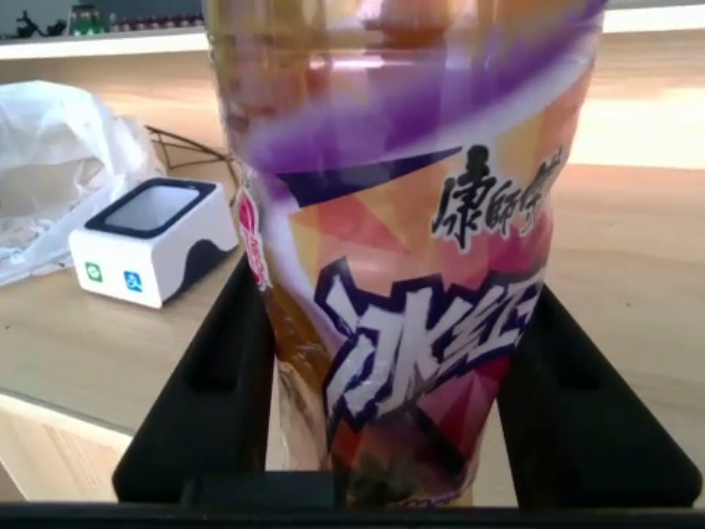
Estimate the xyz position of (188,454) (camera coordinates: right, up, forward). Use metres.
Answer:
(-0.023, -0.027, 0.068)

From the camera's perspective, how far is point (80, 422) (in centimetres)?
29.8

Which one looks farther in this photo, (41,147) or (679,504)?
(41,147)

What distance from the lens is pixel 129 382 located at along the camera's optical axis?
321 millimetres

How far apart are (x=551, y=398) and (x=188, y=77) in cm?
75.7

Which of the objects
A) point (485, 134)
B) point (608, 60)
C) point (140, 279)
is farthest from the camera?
point (608, 60)

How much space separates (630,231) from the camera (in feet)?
1.421

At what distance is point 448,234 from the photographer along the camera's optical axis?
6.8 centimetres

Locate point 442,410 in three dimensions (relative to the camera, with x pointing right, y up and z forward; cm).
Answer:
(1.6, -2.6, 8.7)

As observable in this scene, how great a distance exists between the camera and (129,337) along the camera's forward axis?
1.181ft

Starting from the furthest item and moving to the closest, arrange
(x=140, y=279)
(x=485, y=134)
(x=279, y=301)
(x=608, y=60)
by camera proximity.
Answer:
(x=608, y=60) > (x=140, y=279) > (x=279, y=301) > (x=485, y=134)

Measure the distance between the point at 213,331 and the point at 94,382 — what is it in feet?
0.931

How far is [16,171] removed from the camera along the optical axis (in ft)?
1.966

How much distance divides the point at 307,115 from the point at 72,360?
35.4 centimetres

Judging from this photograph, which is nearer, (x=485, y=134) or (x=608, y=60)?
(x=485, y=134)

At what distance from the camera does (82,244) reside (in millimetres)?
385

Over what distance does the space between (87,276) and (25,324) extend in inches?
2.32

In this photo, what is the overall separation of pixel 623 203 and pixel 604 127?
0.402 ft

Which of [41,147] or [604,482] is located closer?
[604,482]

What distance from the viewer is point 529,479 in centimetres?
8.5

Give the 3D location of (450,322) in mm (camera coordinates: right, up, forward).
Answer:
(15, -9, 76)

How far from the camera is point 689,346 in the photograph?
31.4cm
